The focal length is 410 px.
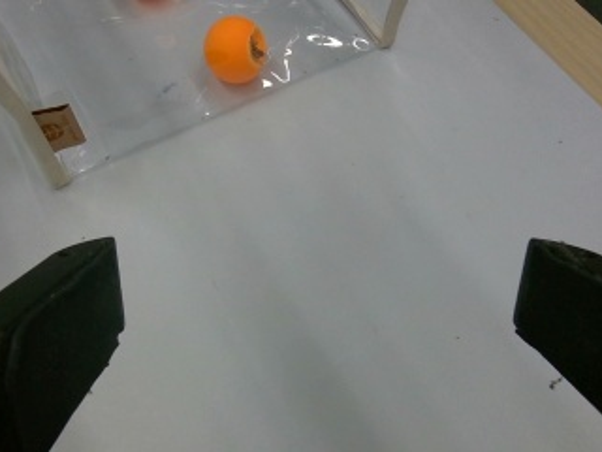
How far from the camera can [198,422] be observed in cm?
19.8

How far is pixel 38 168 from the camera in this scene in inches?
9.39

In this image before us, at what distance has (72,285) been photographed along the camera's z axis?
6.7 cm

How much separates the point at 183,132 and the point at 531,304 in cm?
22.4

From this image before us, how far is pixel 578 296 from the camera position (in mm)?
77

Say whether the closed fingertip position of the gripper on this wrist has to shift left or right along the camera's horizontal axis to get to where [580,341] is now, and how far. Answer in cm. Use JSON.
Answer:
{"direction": "right", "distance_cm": 4.8}

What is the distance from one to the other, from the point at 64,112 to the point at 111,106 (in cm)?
7.1

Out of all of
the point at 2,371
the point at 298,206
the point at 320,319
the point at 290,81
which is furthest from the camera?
the point at 290,81

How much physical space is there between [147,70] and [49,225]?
4.79 inches

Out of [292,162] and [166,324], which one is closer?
[166,324]

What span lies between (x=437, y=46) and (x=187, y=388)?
29.0cm

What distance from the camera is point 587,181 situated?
0.28 metres

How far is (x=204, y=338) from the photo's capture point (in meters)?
0.21

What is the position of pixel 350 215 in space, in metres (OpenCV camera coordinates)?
(0.030, -0.006, 0.249)

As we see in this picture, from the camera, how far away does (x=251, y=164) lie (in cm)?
25.5

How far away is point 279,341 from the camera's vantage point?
21.6 centimetres

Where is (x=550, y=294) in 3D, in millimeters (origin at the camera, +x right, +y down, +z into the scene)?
(49, 14, 83)

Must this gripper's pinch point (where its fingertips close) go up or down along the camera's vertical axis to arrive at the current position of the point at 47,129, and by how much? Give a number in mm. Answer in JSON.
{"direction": "up", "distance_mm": 55}

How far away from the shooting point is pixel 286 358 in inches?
8.41

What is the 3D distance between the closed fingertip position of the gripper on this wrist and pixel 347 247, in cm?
13.0

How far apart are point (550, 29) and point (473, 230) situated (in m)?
0.23

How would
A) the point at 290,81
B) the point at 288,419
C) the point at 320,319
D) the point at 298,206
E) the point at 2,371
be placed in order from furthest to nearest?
the point at 290,81, the point at 298,206, the point at 320,319, the point at 288,419, the point at 2,371

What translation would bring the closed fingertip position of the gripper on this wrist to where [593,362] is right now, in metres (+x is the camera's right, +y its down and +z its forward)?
(0.049, 0.018, -0.037)

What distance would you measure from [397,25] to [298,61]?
73 millimetres

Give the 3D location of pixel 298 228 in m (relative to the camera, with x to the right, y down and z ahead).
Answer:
(-0.002, 0.002, 0.242)

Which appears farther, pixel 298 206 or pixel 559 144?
pixel 559 144

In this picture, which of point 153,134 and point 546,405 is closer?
point 546,405
